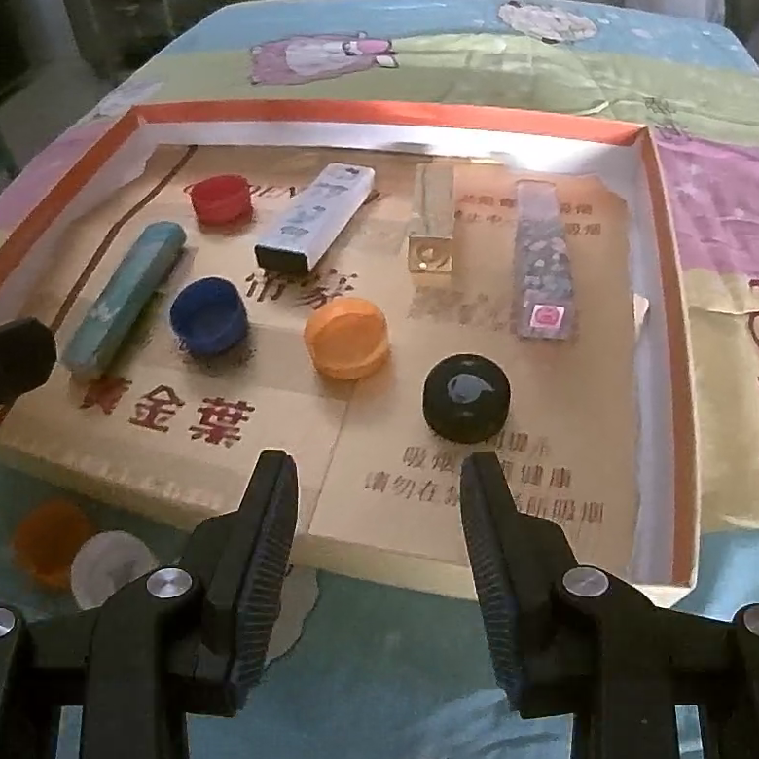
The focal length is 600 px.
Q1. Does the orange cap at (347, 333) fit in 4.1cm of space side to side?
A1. Yes.

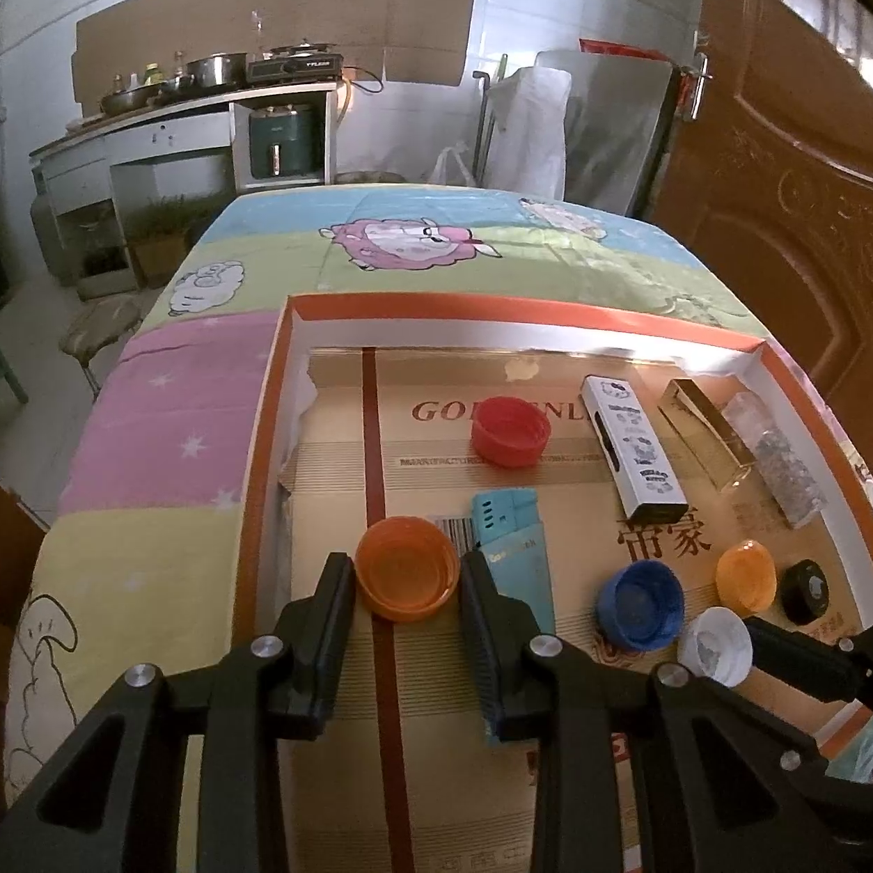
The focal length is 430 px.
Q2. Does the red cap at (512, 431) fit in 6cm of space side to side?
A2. Yes.

